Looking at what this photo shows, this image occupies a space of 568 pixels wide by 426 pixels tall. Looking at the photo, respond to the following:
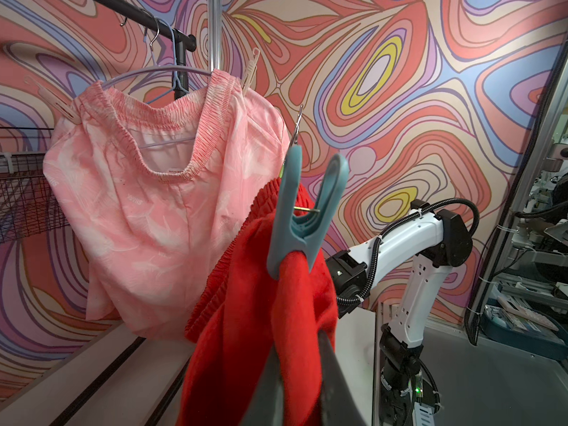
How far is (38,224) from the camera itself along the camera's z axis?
54.7 centimetres

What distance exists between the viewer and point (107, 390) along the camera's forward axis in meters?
0.550

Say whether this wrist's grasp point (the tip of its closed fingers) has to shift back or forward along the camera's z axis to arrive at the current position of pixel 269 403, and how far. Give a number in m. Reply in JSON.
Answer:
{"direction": "back", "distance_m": 0.032}

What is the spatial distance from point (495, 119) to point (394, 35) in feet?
1.165

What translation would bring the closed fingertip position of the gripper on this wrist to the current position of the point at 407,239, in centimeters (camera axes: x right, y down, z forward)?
(22.2, -0.4, 32.8)

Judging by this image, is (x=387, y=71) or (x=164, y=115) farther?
(x=387, y=71)

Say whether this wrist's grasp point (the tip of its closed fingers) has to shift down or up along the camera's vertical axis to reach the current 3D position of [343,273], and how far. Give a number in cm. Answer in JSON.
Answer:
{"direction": "down", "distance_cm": 4.5}

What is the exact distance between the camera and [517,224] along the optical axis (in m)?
0.633

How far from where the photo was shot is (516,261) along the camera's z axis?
64.8 centimetres

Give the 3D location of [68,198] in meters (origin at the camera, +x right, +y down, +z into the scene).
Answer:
(-0.328, -0.020, 0.386)

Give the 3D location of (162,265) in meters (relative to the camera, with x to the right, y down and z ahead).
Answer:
(-0.226, 0.092, 0.463)

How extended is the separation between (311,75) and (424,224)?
57.2 centimetres

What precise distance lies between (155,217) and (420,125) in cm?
72.7

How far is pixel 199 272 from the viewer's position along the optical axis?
0.461 meters

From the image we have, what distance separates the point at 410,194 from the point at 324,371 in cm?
78.5

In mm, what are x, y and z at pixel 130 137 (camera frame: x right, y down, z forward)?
(-245, -114, 398)

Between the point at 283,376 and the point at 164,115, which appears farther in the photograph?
the point at 164,115

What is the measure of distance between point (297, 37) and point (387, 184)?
20.66 inches

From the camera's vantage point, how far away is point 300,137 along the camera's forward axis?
824mm

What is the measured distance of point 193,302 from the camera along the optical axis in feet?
1.480

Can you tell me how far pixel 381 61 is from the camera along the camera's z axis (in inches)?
26.60

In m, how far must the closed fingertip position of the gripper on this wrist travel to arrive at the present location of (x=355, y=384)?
0.632

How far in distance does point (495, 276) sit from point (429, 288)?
39.8 cm

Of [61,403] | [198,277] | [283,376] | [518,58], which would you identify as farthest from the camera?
[518,58]

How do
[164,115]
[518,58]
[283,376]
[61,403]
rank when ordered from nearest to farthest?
1. [283,376]
2. [164,115]
3. [61,403]
4. [518,58]

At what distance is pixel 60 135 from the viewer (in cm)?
41.3

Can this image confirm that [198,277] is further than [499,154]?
No
